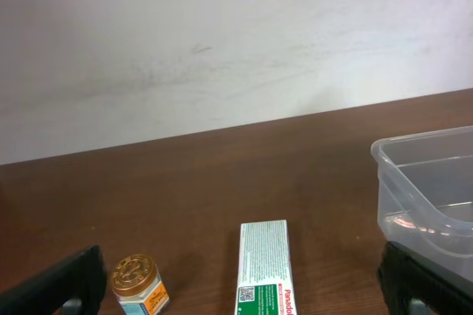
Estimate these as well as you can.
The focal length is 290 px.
> In cm, how far is the small gold-lidded jar from the fingertips along x, y and z, given camera axes x right, y down, z forward? Positive values mean it lies in that axis's positive direction from the fingertips.
[-8.9, 7.5, 14.2]
